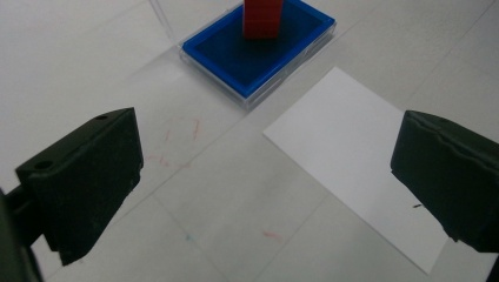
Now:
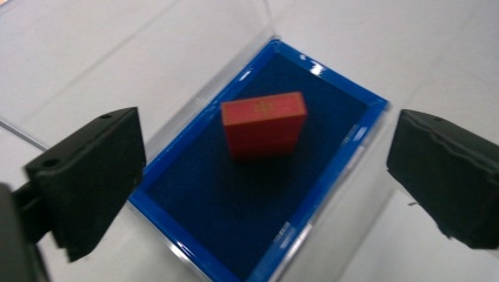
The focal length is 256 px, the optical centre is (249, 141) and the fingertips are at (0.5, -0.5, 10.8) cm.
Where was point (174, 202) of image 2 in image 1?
[210, 53]
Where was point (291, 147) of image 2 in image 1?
[276, 32]
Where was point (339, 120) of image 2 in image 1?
[305, 26]
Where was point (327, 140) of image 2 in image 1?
[297, 35]
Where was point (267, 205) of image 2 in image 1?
[260, 59]
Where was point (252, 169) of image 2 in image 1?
[254, 44]
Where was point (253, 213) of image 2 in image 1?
[252, 61]
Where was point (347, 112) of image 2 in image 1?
[311, 23]
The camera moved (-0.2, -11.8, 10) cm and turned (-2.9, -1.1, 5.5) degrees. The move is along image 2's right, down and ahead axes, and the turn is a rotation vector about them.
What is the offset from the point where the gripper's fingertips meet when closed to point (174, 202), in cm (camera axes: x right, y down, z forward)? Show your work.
Same point in image 1: (210, 53)
Lens distortion: small
With the camera's turn undone = (210, 53) rotated by (2.9, 1.1, -5.5) degrees = (205, 43)
Shift in y = 43 - 202 = -159 px
Pixels from centre = 43 - 141 = -98 px
Depth = (focal length * move down - pixels from centre * move ahead) / shift = (256 * (-11.8) - (-98) * 10) / (-159) = (-3020.8 - (-980)) / (-159) = -2040.8 / (-159) = 12.8 cm
Right of the camera = (x - centre x) * depth / focal length = (174 - 249) * 12.8 / 256 = -3.8 cm
Down from the camera = (y - centre y) * depth / focal length = (202 - 141) * 12.8 / 256 = 3.1 cm
Offset = (right, down, depth) - fingertips = (-3.8, 3.1, 12.8) - (0.5, -0.5, 10.8) = (-4.3, 3.6, 2.0) cm
If I closed now, would that point be between the fingertips? no
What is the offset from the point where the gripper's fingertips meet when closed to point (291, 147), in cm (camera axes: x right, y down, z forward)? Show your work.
Same point in image 1: (276, 32)
Lens distortion: small
With the camera's turn undone = (276, 32) rotated by (2.9, 1.1, -5.5) degrees = (270, 14)
Shift in y = 14 - 147 = -133 px
Pixels from centre = 14 - 141 = -127 px
Depth = (focal length * move down - pixels from centre * move ahead) / shift = (256 * (-11.8) - (-127) * 10) / (-133) = (-3020.8 - (-1270)) / (-133) = -1750.8 / (-133) = 13.2 cm
Right of the camera = (x - centre x) * depth / focal length = (291 - 249) * 13.2 / 256 = 2.2 cm
Down from the camera = (y - centre y) * depth / focal length = (147 - 141) * 13.2 / 256 = 0.3 cm
Offset = (right, down, depth) - fingertips = (2.2, 0.3, 13.2) - (0.5, -0.5, 10.8) = (1.7, 0.8, 2.4) cm
If I closed now, would that point be between the fingertips? no
